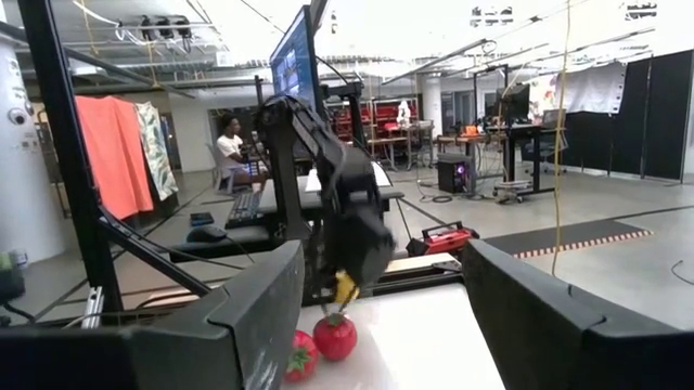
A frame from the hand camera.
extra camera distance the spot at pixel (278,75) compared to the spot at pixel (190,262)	0.41 meters
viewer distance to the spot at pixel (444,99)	5.87 meters
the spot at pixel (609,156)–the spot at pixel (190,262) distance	6.46 meters
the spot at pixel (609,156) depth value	5.53 meters
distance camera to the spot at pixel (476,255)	0.10 meters
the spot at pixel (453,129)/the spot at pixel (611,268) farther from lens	The spot at pixel (453,129)
